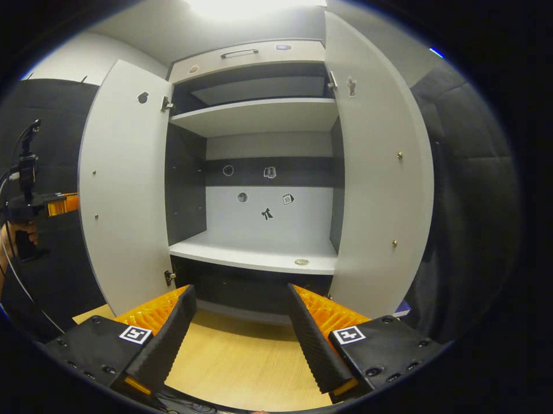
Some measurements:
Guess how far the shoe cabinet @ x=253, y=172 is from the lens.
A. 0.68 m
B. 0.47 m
A.

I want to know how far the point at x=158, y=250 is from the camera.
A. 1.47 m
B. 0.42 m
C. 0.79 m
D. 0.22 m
B.

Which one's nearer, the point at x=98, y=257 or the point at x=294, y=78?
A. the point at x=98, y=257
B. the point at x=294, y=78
A.

